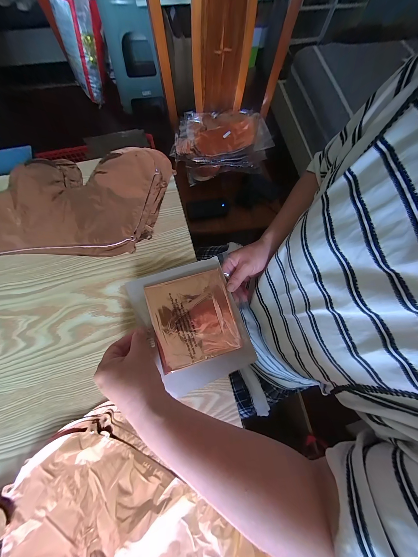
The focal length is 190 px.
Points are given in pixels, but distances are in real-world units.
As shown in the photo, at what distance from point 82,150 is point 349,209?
91.5 centimetres

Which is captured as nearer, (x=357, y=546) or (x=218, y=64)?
(x=357, y=546)

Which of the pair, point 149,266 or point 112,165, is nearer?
point 149,266

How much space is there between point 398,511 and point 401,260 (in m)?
0.184

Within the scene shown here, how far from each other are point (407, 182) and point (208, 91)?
2.741ft

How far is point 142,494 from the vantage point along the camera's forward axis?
0.262 m

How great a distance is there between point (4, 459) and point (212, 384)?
0.312 meters

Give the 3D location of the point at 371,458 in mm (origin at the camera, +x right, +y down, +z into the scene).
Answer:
(150, 166, 176)

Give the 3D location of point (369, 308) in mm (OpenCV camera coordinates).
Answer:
(148, 28, 175)

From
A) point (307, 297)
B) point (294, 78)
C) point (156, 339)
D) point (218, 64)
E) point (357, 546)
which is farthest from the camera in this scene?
point (294, 78)

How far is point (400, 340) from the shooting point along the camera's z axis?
0.518ft

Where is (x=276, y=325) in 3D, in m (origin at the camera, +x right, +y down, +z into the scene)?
(0.112, 0.079, 0.319)

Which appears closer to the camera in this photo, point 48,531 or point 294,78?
point 48,531

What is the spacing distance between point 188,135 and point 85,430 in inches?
34.39

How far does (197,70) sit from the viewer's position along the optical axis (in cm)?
76.5

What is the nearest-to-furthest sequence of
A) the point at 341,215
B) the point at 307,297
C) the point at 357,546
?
1. the point at 357,546
2. the point at 341,215
3. the point at 307,297

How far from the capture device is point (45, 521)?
0.252m

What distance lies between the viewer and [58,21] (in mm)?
1179

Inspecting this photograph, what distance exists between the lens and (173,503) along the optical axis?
27.1 centimetres

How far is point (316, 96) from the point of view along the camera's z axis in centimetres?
141.1

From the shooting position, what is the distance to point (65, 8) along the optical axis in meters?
1.117

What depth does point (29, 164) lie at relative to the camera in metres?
0.381

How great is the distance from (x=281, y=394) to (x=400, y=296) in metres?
0.412
